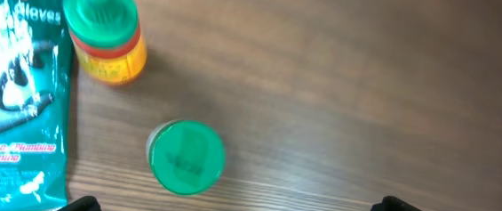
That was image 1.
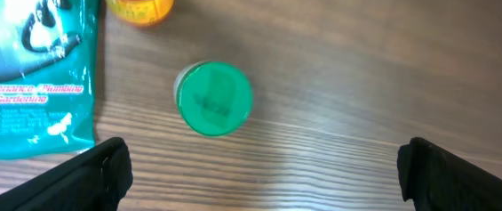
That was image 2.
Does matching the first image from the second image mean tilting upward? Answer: yes
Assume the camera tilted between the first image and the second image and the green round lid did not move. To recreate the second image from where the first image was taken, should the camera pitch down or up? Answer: down
